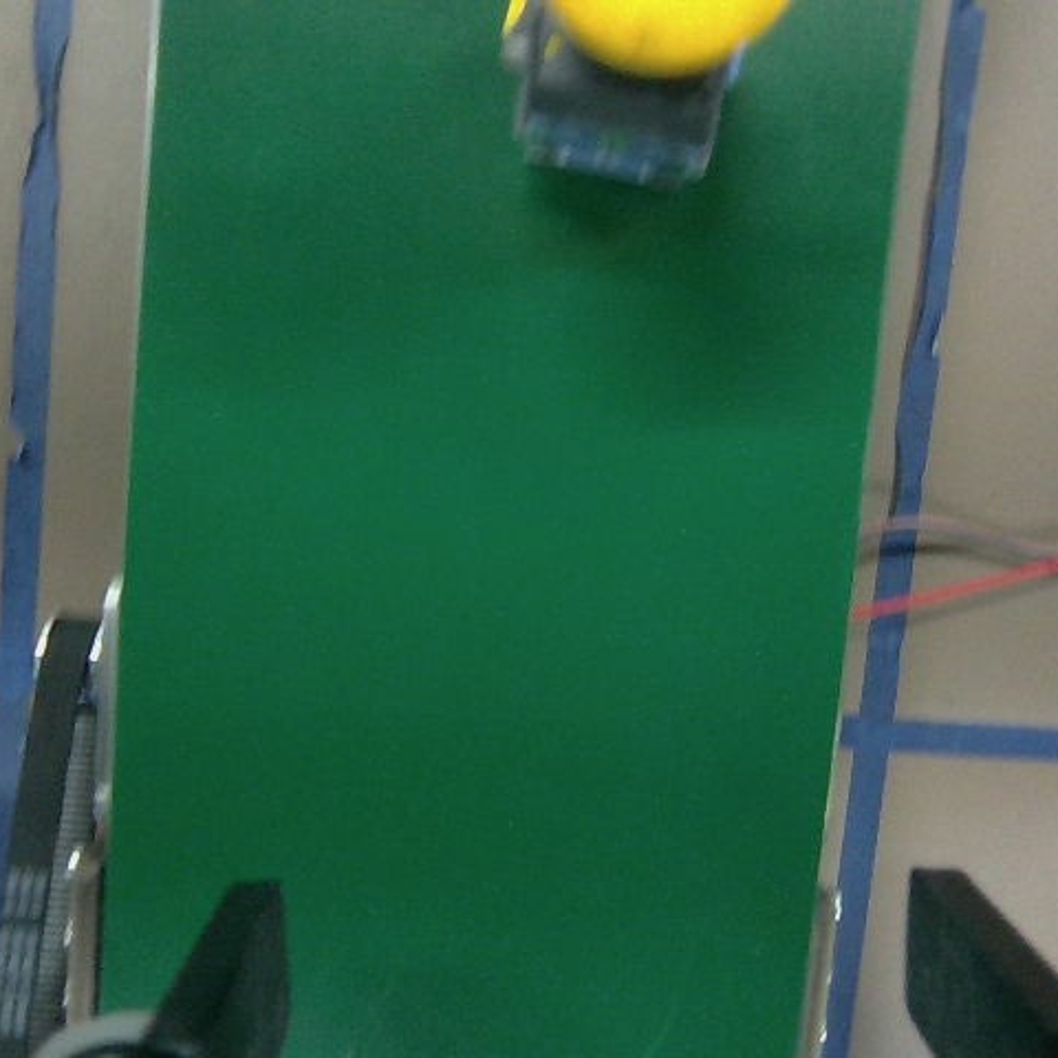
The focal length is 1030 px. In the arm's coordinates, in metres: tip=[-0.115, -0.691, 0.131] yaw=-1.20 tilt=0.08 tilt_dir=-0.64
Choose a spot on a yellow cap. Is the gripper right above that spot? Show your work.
Yellow cap: pixel (649, 38)
Where the gripper would land: (554, 792)
Error right in the picture ≈ 0.011 m
Error up in the picture ≈ 0.128 m
Picture right, in the arm's axes = (cos(yaw), sin(yaw)) = (cos(-1.20), sin(-1.20)) = (0.362, -0.932)
Picture up, in the arm's axes = (-sin(yaw), cos(yaw)) = (0.932, 0.362)
Move = error right × picture right + error up × picture up = 0.011 × (0.362, -0.932) + 0.128 × (0.932, 0.362) = (0.123, 0.036) m
Goal = tip + move = (-0.115, -0.691) + (0.123, 0.036) = (0.008, -0.655) m
Distance to move = √(0.123² + 0.036²) = 0.128 m
Lined up (within 0.02 m)? 0.128 ≥ 0.02, so no
